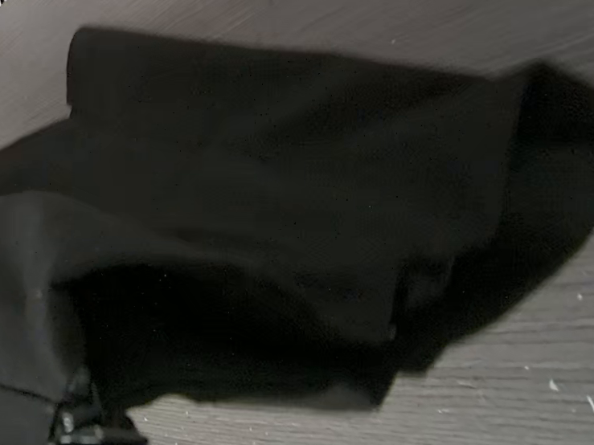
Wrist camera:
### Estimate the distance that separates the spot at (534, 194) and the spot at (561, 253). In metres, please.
~0.023 metres

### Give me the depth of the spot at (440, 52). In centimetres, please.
~30.7 centimetres

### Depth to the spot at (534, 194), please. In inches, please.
~11.0 inches

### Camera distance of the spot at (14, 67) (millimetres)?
~580 millimetres

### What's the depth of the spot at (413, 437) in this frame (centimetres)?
~29.9 centimetres

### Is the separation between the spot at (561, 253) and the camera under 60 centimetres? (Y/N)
Y

